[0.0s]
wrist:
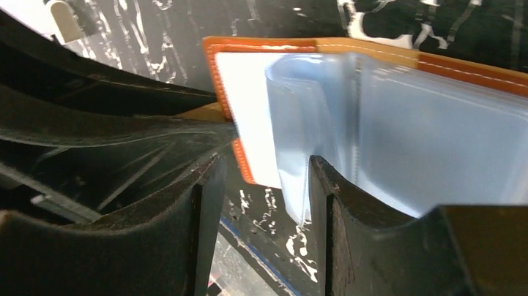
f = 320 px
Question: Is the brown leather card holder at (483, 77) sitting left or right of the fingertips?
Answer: Right, as far as I can tell.

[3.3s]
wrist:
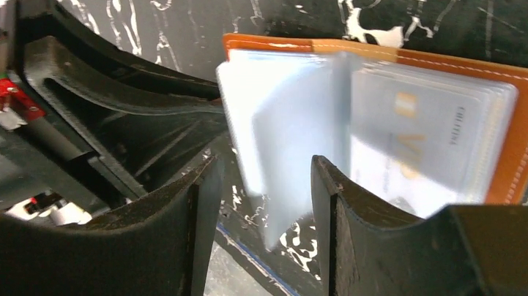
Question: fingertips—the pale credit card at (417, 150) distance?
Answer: Distance is 69 millimetres.

